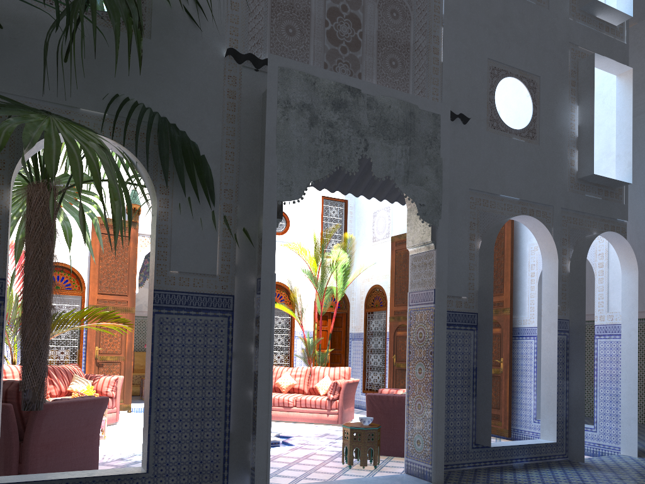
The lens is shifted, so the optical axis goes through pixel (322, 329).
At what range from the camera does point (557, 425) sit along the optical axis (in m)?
4.32

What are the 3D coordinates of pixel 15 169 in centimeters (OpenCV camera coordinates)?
(-141, -74, 254)

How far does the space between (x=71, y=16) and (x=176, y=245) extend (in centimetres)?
112

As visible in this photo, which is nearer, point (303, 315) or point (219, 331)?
point (219, 331)

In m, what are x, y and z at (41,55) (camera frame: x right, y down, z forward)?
(-1.38, -1.34, 2.71)

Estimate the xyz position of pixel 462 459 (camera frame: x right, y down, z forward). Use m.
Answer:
(0.98, 0.91, 3.87)

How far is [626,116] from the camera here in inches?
183

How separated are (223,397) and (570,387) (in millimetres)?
2824

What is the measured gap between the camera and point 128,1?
2311mm

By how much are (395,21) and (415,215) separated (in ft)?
4.35

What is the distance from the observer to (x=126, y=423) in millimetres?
6400

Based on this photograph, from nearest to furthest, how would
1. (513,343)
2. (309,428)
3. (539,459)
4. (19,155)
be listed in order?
1. (19,155)
2. (539,459)
3. (513,343)
4. (309,428)

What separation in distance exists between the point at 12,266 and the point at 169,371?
484 cm

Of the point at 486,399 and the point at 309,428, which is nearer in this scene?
the point at 486,399

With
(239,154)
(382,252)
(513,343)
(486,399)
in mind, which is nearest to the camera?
(239,154)

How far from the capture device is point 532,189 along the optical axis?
167 inches

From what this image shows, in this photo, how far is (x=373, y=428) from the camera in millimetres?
4216

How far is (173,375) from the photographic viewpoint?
117 inches

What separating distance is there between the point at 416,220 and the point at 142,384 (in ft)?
20.0

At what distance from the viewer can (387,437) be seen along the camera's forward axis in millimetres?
4635

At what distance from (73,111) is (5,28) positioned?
457 mm

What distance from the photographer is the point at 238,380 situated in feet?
10.3

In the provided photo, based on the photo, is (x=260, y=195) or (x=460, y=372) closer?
(x=260, y=195)
